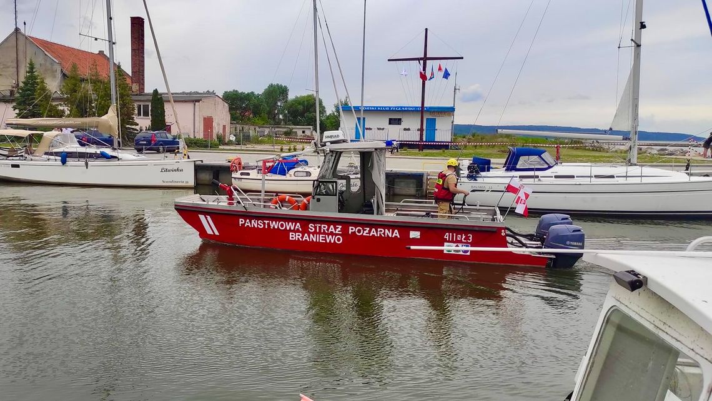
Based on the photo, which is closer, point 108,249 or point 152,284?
point 152,284

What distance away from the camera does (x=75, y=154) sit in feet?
79.0

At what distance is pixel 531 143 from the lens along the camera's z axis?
39.9 metres

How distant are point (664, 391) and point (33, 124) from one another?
28867 mm

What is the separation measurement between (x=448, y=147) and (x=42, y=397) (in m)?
35.2

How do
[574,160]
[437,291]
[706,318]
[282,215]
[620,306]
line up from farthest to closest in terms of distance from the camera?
[574,160] → [282,215] → [437,291] → [620,306] → [706,318]

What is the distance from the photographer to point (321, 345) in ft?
23.0

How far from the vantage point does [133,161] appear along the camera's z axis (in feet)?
74.4

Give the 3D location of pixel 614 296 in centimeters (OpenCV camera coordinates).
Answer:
(132, 49, 281)

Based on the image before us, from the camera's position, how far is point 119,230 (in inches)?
548

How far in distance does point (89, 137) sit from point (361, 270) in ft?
89.5

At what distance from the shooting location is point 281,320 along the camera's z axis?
7750mm

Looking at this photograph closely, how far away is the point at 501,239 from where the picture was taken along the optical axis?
33.1 ft

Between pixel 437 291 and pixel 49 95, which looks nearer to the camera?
pixel 437 291

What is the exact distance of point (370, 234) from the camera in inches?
424

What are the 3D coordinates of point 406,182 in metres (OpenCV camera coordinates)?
(1.96, -0.70, 21.14)

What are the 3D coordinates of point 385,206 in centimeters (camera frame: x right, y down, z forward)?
(70, 15, 1302)

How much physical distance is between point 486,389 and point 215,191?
17132 mm

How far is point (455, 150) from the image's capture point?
121 ft

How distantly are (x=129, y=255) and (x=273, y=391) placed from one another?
22.3 feet

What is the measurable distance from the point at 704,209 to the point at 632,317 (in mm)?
16344

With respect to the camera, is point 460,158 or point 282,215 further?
point 460,158

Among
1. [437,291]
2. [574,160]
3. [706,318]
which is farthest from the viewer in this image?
[574,160]
